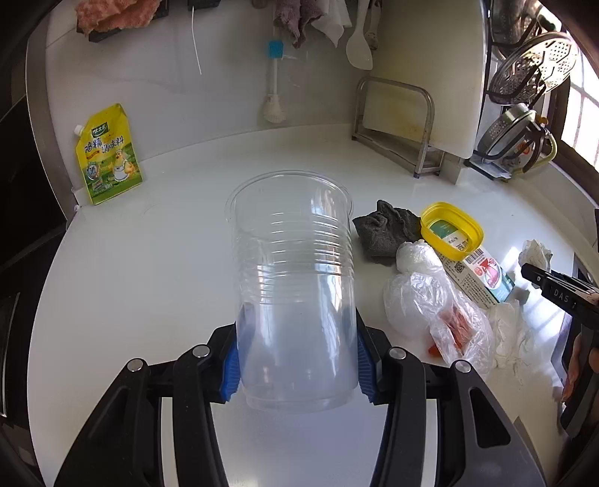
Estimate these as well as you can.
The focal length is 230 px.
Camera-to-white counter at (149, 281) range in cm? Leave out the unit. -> 20.0
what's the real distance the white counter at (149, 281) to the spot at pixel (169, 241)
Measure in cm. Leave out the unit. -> 6.2
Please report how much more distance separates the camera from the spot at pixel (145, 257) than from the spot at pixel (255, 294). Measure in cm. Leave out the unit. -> 14.0
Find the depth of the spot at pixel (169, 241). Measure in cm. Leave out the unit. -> 24.4
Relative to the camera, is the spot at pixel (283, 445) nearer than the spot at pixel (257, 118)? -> Yes
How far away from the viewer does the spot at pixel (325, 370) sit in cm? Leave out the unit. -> 8.0
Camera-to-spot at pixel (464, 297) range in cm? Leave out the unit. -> 15.3
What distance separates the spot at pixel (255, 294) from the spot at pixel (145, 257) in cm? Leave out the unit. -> 21.4
